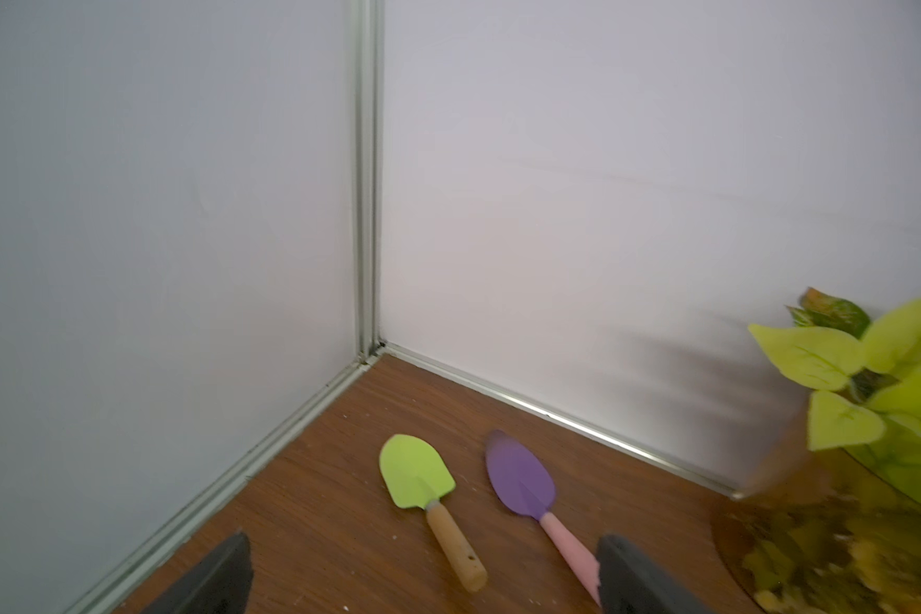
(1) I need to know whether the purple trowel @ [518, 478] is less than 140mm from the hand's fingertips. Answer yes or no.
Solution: no
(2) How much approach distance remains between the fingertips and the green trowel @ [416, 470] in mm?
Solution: about 234mm
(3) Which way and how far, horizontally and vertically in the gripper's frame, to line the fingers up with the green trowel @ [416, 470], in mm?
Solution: 2mm left, 215mm down
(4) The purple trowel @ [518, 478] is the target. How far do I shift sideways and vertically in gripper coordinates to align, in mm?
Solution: 113mm right, 223mm down
